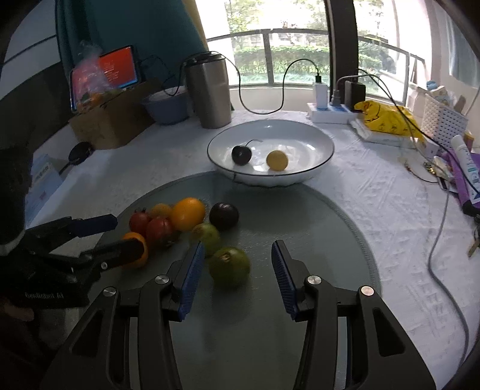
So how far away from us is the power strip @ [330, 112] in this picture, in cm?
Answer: 32.7cm
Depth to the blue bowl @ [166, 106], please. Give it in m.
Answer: 0.391m
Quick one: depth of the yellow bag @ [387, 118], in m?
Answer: 0.227m
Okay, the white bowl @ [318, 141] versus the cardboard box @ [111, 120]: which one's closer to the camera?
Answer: The white bowl
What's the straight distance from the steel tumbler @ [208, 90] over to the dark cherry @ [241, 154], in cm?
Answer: 18.9cm
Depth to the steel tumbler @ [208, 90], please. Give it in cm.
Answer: 32.2cm
